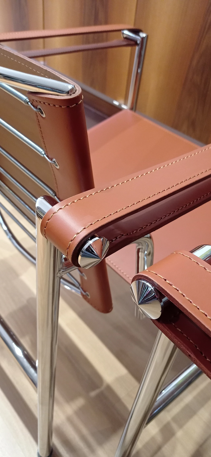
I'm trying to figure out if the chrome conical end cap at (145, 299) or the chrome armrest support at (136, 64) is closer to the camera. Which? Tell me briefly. That's the chrome conical end cap.
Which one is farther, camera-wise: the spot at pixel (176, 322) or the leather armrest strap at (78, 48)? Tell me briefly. the leather armrest strap at (78, 48)
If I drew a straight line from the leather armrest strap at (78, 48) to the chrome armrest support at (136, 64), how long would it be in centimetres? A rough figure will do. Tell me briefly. It's about 12 centimeters.
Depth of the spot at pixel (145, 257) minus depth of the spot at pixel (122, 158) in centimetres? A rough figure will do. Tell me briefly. Around -20 centimeters, I think.
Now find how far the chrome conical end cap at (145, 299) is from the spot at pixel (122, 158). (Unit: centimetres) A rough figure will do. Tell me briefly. Best guess: 45 centimeters.
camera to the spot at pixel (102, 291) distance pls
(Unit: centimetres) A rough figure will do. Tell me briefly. About 54 centimeters.
